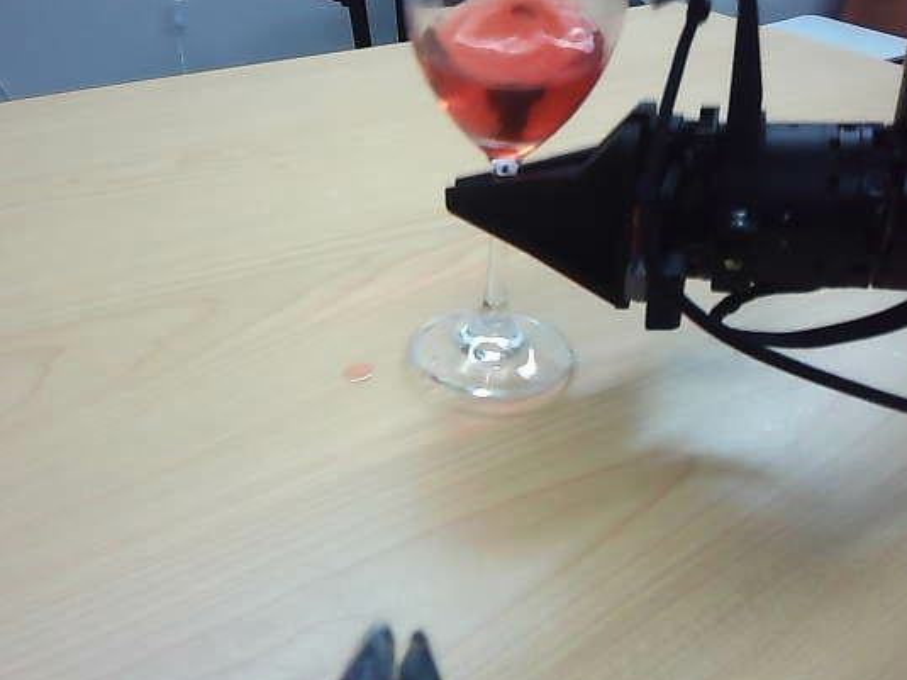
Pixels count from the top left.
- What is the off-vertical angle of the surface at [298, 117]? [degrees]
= 90
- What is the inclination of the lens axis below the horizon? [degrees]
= 36
